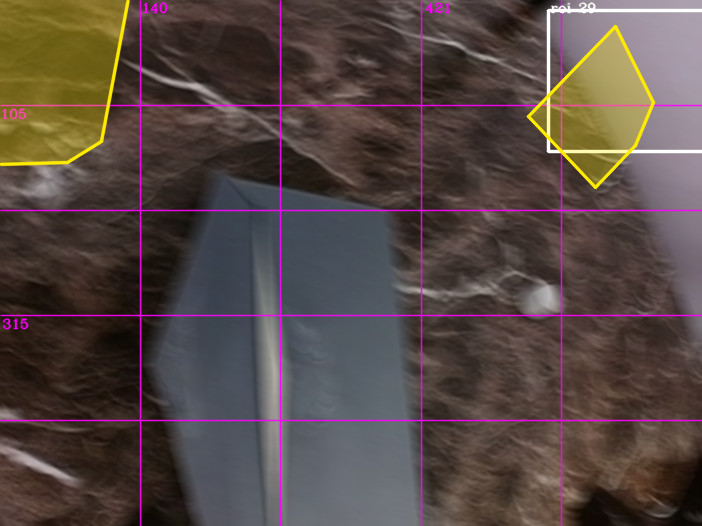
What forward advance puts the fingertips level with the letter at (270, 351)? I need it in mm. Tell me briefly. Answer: 141 millimetres in the pointing direction.
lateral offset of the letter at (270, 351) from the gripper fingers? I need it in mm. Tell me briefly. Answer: Close to 54 millimetres left.
